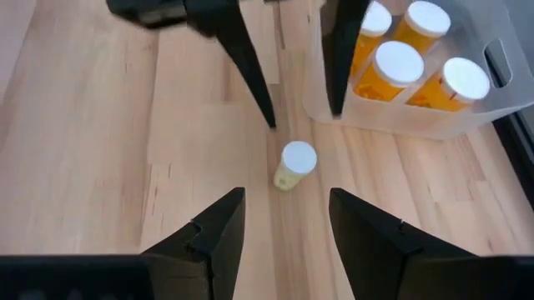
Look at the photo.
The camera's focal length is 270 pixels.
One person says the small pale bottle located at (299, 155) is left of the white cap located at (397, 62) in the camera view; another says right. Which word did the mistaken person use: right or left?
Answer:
Right
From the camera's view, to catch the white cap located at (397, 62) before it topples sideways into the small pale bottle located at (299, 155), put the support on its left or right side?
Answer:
Left
